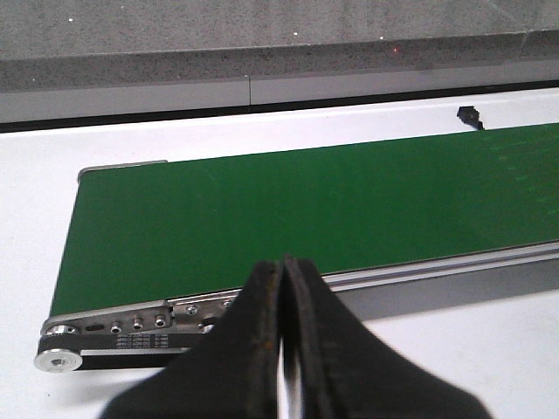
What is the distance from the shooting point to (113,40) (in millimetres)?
530

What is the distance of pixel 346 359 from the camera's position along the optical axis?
69mm

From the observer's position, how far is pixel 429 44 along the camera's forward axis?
560mm

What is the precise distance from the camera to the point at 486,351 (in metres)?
0.342

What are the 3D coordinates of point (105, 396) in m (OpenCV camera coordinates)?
(-0.127, 0.150, 0.314)

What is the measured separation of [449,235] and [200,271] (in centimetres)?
19.6

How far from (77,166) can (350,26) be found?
1.273ft

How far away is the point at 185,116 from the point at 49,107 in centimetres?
16.8

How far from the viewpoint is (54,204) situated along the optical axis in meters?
0.455

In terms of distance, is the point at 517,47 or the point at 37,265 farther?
the point at 517,47

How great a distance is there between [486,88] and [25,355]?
0.655 meters

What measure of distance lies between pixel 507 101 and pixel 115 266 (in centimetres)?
57.3

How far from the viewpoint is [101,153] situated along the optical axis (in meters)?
0.522

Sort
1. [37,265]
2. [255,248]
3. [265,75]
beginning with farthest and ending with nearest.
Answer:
[265,75], [37,265], [255,248]

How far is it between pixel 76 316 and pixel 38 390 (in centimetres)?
8.2

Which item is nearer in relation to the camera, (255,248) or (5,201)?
(255,248)

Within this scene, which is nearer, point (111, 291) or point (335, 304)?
point (335, 304)

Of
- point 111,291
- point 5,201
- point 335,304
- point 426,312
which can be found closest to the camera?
point 335,304

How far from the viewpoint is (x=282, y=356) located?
0.114 m

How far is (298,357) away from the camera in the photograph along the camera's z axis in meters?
0.085

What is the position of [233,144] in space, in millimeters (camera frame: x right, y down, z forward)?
(-59, -58, 541)

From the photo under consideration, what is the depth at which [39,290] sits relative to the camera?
1.238 ft

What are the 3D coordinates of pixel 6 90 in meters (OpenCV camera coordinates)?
(-0.328, -0.120, 0.518)
